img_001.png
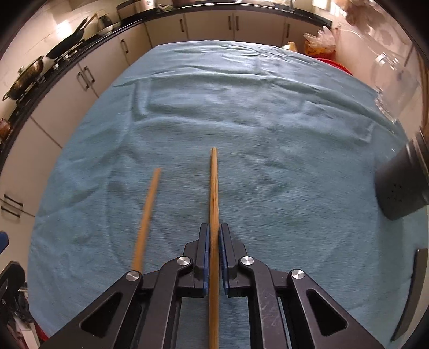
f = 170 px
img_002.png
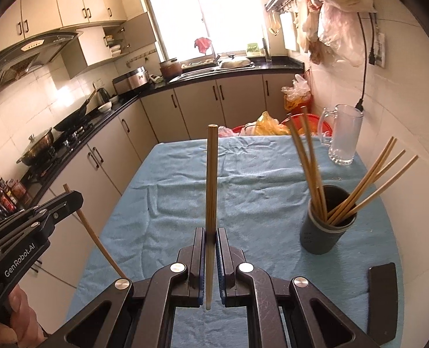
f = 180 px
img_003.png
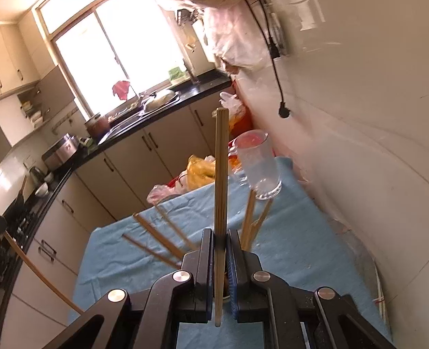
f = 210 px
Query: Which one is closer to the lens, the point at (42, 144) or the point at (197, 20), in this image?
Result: The point at (197, 20).
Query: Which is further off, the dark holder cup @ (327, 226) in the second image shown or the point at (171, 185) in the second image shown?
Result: The point at (171, 185) in the second image shown.
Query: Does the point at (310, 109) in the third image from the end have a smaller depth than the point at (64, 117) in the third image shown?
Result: Yes.
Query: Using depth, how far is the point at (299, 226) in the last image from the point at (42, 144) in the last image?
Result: Approx. 97.6 inches.
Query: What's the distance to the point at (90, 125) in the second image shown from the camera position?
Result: Approx. 43.0 inches.
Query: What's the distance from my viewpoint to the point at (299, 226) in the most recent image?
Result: Approx. 15.7 inches.
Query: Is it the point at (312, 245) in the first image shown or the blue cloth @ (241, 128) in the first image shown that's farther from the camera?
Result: The blue cloth @ (241, 128) in the first image shown.
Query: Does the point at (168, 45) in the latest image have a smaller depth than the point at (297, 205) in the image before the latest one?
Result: No.
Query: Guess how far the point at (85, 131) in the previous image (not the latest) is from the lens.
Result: Approx. 39.9 inches.
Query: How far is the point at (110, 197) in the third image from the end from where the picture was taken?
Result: Approx. 5.7 inches.
